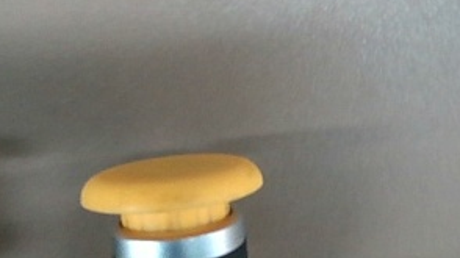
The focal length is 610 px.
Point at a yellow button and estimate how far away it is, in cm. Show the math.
Pixel: (183, 191)
Opposite edges: (81, 199), (256, 189)
Apparent size = √((256 - 81)² + (199 - 189)²) = 175 px
Actual size ≈ 3.6 cm
Distance = focal length × actual size / apparent size = 610 × 3.6 / 175 = 12.5 cm
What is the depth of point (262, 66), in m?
0.166
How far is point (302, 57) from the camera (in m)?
0.165
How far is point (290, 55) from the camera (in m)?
0.165
